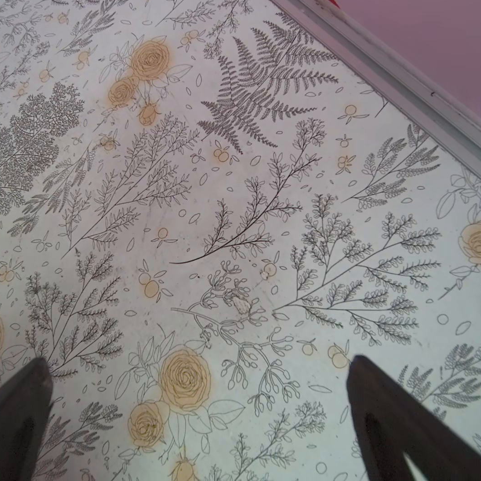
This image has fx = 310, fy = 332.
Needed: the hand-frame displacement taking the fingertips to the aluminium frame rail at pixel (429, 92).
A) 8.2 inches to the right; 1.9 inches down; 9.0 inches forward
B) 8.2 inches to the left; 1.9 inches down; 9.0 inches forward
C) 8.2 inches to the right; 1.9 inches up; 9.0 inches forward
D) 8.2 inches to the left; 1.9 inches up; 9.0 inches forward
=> C
